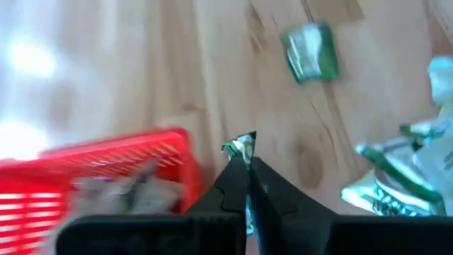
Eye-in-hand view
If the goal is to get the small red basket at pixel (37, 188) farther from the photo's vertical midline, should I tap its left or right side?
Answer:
right
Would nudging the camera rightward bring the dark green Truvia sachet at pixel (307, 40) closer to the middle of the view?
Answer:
yes
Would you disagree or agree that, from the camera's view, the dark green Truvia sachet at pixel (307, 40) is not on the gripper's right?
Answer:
disagree
